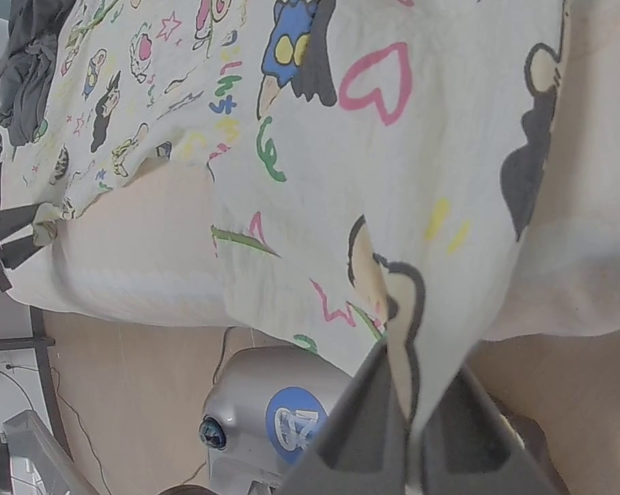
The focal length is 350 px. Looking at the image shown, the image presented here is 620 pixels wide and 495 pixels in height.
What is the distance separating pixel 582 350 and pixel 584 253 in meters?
0.45

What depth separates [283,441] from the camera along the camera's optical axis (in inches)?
16.00

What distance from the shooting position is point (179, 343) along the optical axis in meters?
1.05

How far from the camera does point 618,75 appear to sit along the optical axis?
59mm

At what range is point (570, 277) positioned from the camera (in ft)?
0.27

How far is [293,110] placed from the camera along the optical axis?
94 mm

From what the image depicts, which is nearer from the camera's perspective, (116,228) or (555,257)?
(555,257)

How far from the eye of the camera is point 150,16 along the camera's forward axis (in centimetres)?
22.8

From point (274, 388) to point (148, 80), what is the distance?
1.134 feet

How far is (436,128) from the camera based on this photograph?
0.07m

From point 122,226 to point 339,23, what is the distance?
0.22m

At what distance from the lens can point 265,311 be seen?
134 mm

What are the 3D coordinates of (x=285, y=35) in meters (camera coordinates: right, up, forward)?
(-0.010, 0.061, 0.093)

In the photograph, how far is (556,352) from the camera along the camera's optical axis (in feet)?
1.38

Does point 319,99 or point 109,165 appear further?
point 109,165

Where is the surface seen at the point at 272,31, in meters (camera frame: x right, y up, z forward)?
(-0.015, 0.067, 0.100)

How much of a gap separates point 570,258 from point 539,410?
19.45 inches

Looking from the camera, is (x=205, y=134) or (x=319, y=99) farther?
(x=205, y=134)

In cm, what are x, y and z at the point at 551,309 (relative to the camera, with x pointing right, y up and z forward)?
(7.1, -2.3, 9.3)

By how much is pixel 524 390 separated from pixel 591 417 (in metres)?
0.11

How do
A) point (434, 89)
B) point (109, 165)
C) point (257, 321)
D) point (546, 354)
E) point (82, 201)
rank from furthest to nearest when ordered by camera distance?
point (546, 354), point (82, 201), point (109, 165), point (257, 321), point (434, 89)

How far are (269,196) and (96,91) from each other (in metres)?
0.29

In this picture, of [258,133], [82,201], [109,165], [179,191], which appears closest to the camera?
[258,133]
